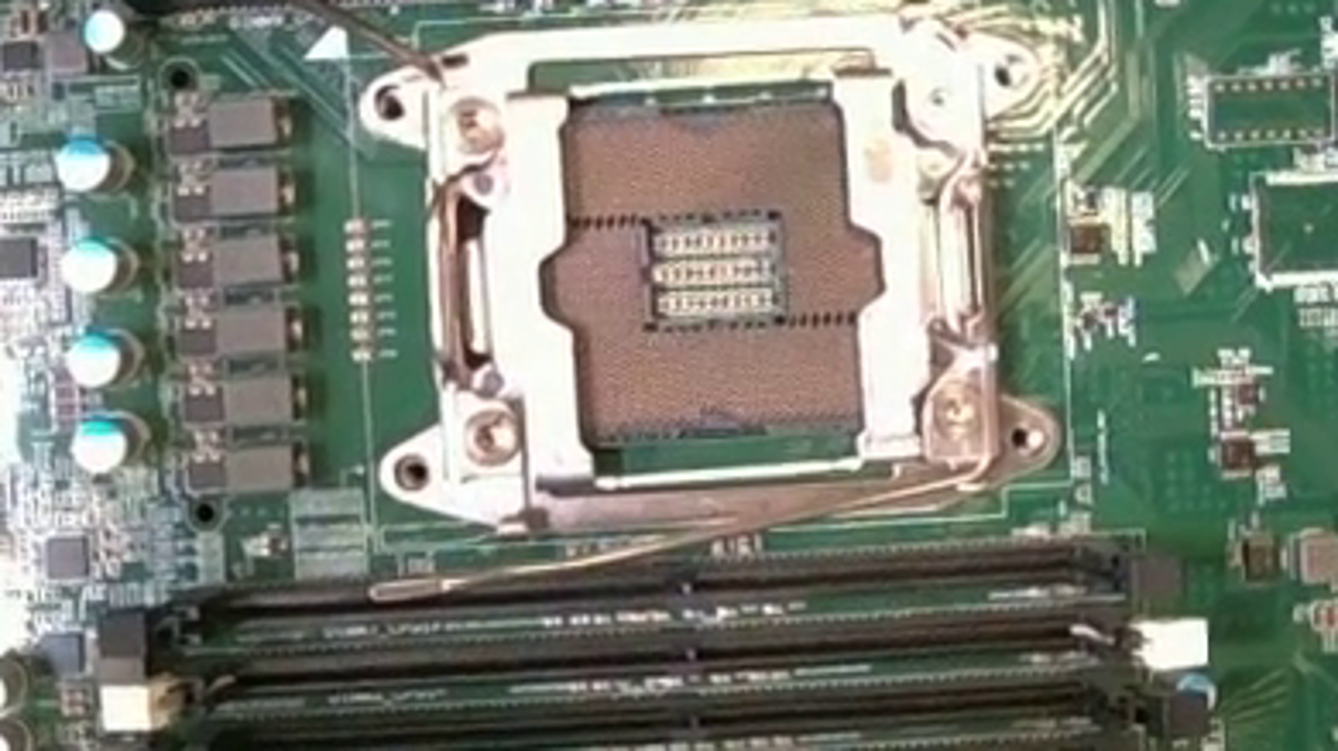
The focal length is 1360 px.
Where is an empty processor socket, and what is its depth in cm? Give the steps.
Pixel: (698, 276)
Opposite edges: (431, 284), (983, 257)
Size in the image = √((983 - 431)² + (284 - 257)²) = 553 px
Actual size ≈ 8.3 cm
Depth = focal length × actual size / size in the image = 1360 × 8.3 / 553 = 20.4 cm
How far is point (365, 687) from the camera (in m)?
0.206
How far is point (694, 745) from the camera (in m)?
0.207
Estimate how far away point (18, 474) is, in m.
0.207
